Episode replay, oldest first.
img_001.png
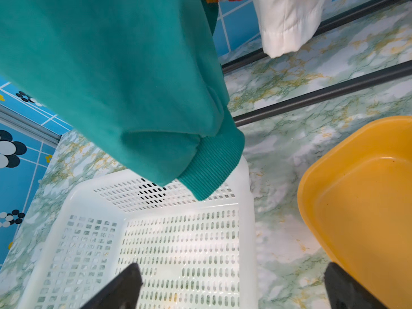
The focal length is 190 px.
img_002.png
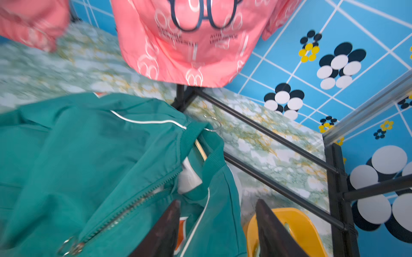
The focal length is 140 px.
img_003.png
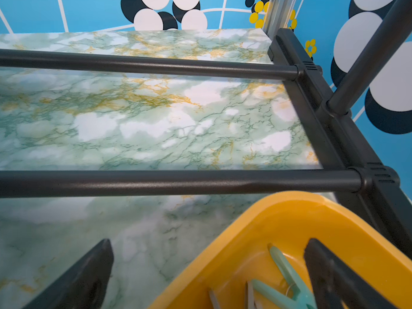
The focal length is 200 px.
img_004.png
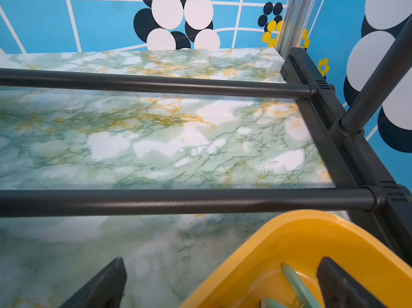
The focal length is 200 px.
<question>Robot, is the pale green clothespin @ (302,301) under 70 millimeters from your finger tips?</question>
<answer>no</answer>
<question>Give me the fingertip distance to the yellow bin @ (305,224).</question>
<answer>Something like 62 millimeters.</answer>
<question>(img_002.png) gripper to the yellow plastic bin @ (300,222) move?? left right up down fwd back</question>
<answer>The yellow plastic bin @ (300,222) is 185 millimeters to the right, 233 millimeters down and 135 millimeters forward.</answer>
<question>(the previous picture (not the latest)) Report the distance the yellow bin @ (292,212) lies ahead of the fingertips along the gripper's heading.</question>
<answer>Roughly 36 millimeters ahead of the tips.</answer>
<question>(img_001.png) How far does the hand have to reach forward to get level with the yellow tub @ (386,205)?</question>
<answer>124 millimeters from the fingertips.</answer>
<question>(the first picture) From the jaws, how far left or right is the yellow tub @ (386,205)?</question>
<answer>For the yellow tub @ (386,205): 185 millimeters to the right.</answer>
